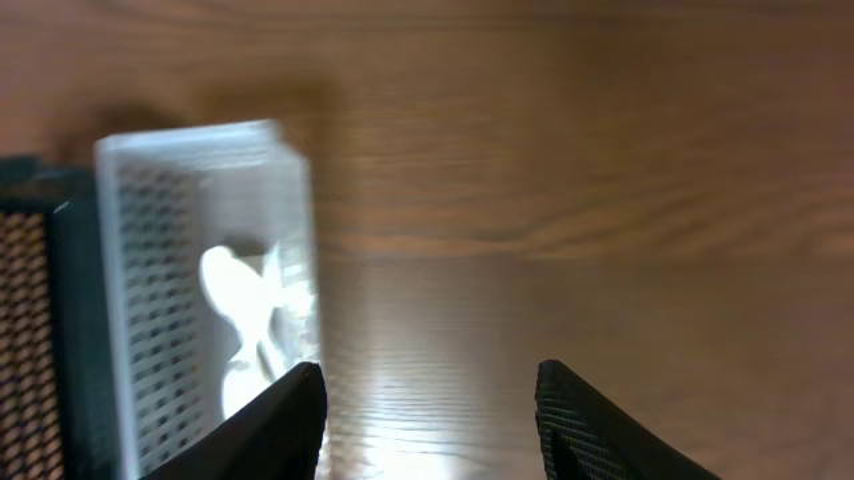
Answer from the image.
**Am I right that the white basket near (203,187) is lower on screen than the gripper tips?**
No

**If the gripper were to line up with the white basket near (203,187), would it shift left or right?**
Left

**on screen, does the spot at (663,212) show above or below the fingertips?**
Above

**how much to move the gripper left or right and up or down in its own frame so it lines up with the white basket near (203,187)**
Left by 0.19 m, down by 0.04 m

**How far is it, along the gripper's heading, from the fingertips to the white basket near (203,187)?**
Approximately 0.29 m

